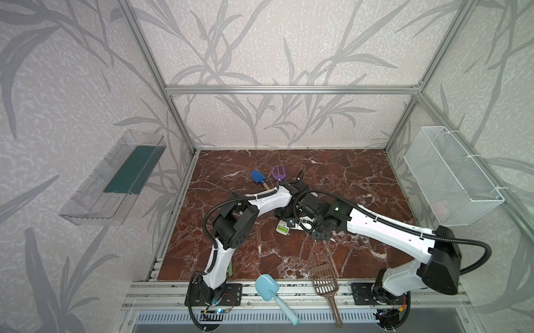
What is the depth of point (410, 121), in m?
1.083
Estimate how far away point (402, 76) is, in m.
0.946
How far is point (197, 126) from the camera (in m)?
1.159
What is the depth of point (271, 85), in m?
0.978
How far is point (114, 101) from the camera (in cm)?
70.4
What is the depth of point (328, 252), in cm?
86.3
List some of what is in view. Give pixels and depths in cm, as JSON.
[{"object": "purple toy rake", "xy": [278, 176], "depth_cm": 111.8}, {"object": "brown litter scoop", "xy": [324, 279], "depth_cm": 79.3}, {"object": "aluminium front rail", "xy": [141, 294], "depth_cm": 76.9}, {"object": "blue toy shovel", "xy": [257, 177], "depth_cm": 111.1}]
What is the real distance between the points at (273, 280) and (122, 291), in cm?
54.7
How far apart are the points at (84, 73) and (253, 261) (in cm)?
83.9
